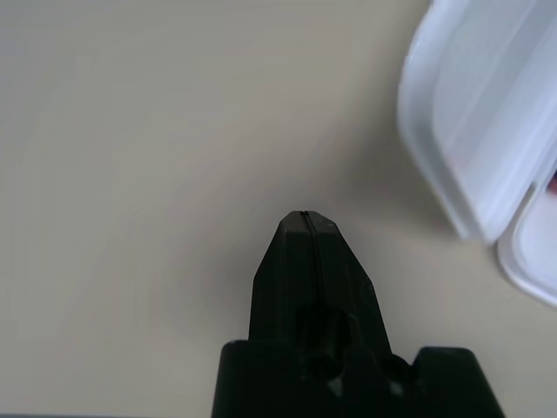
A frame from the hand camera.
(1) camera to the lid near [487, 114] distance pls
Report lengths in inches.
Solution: 3.8 inches
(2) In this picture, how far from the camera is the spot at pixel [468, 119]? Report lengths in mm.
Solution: 91 millimeters
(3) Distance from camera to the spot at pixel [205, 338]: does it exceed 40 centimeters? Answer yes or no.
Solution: no
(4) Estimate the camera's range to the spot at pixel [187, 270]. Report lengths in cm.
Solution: 15.9 centimeters
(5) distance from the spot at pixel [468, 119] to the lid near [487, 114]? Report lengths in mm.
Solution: 11 millimeters
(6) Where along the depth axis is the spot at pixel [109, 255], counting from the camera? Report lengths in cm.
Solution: 17.3 centimeters
